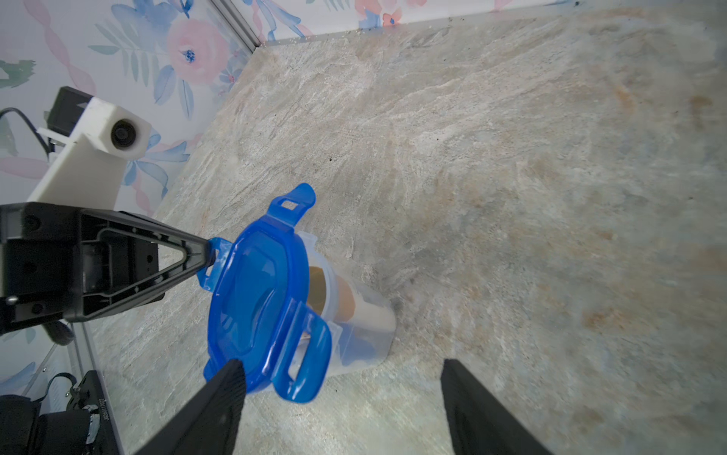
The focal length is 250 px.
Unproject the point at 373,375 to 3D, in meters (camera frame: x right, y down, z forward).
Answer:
(0.025, 0.132, 0.244)

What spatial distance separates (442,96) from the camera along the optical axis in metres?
0.326

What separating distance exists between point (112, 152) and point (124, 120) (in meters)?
0.023

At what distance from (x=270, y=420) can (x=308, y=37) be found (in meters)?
0.633

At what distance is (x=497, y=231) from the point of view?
0.789 feet

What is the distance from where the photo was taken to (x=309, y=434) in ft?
0.823

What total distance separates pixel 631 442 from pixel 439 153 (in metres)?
0.259

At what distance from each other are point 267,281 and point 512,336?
198mm

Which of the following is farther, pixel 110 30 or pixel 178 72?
pixel 178 72

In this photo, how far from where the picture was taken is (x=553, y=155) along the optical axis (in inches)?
9.52

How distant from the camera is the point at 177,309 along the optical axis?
41.2cm

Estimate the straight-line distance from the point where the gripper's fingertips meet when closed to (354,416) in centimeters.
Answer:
18.4

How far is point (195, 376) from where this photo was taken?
0.344 meters

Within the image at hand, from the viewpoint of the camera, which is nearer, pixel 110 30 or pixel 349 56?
pixel 349 56

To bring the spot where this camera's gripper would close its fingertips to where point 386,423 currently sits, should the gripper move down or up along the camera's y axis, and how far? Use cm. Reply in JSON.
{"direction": "down", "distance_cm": 11.0}

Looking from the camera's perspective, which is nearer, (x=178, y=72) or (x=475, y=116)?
(x=475, y=116)

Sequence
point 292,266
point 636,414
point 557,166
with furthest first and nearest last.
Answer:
point 557,166, point 636,414, point 292,266

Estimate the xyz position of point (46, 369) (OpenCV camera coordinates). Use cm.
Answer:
(-60.6, 26.8, 51.1)

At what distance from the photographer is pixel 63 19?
44.9 centimetres

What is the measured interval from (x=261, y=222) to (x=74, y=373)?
0.620 meters

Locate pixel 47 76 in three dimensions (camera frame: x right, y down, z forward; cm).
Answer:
(-53.6, -25.2, 45.5)

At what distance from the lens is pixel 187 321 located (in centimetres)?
39.1

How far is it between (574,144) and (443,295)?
18.0cm

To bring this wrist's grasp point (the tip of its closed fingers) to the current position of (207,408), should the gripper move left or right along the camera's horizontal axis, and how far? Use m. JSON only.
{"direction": "left", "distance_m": 0.040}

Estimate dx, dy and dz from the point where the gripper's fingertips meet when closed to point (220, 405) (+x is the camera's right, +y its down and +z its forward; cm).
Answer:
(-3.9, 0.0, -1.8)

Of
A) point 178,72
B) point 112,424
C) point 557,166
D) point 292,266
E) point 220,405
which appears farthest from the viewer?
point 178,72

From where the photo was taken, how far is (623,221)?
0.202 metres
